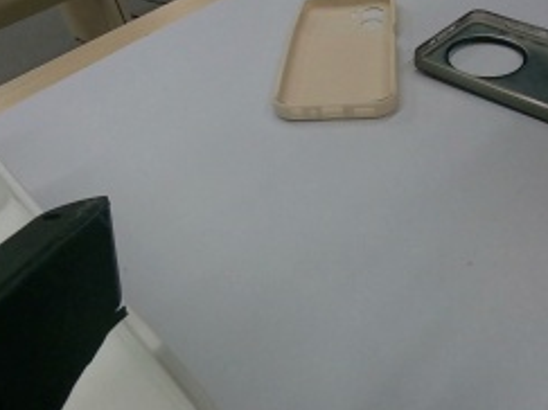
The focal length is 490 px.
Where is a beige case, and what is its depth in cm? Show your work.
Position in the image: (339, 73)
Edge pixels: (288, 57), (394, 54)
Span in pixels = sqrt((394 - 288)^2 + (57 - 54)^2) = 106 px
Actual span: about 8.1 cm
Distance from the camera = focal length * actual span / span in pixels = 490 * 8.1 / 106 = 37.4 cm
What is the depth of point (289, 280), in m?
0.233
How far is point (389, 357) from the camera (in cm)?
19.8
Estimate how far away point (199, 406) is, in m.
0.096
